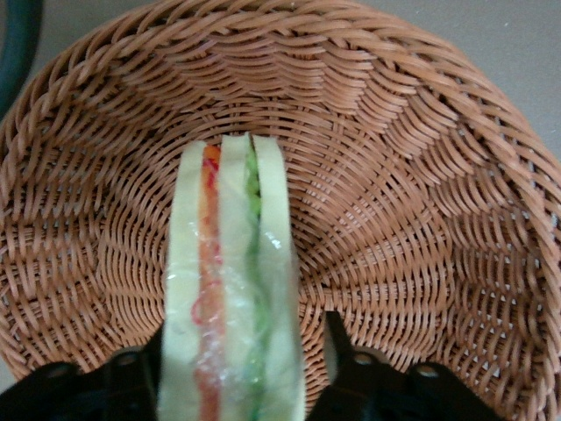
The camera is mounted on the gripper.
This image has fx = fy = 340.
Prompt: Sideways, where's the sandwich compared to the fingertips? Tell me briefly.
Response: Around 0.8 centimeters to the left.

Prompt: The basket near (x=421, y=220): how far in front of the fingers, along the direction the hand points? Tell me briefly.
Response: 2.1 centimeters along the approach axis.

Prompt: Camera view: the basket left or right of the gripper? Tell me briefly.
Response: My answer: right.

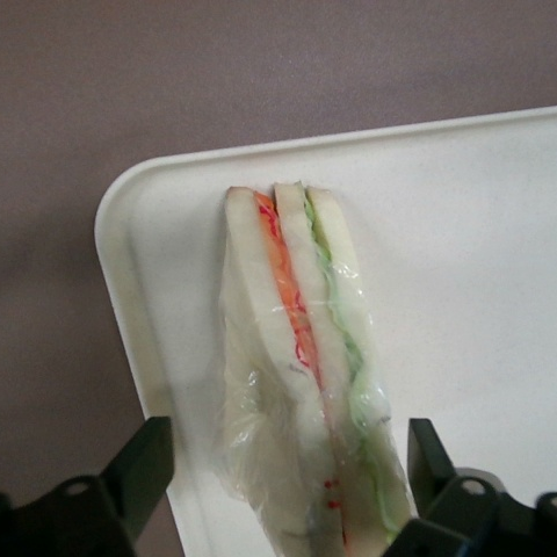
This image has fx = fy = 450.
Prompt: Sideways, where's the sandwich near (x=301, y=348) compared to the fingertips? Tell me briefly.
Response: Around 0.3 centimeters to the right.

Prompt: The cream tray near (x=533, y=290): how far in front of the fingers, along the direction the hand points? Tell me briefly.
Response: 9.2 centimeters along the approach axis.

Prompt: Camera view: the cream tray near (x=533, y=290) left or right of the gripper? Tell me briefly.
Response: My answer: right.

